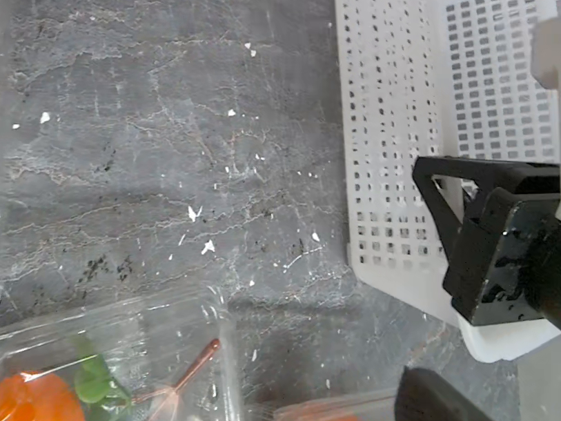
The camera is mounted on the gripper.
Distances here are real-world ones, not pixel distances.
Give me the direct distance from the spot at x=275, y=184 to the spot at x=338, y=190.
Between the spot at x=275, y=184 and the spot at x=338, y=190, the distance is 78 mm.
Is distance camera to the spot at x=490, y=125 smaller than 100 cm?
yep
